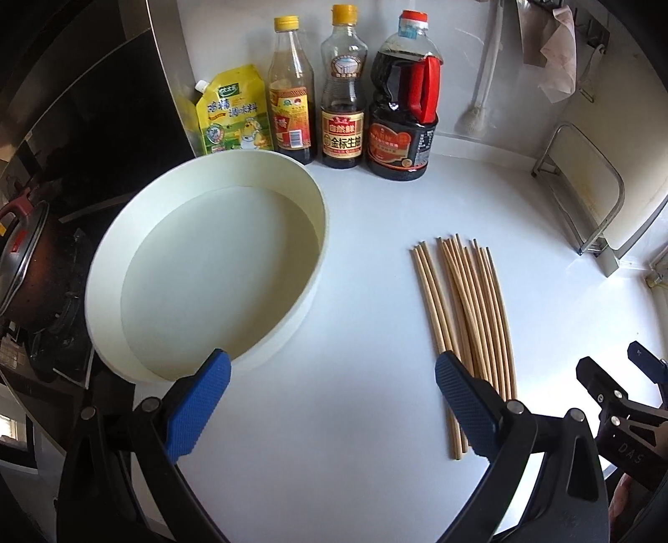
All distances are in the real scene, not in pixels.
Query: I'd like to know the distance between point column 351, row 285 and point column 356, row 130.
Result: 226 millimetres
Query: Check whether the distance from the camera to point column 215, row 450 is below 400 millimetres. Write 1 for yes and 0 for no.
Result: 1
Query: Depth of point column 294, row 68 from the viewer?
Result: 250 millimetres
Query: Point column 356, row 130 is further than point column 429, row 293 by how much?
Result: 57 millimetres
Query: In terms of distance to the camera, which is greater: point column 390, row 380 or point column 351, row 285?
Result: Point column 351, row 285
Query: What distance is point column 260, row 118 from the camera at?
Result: 347 millimetres
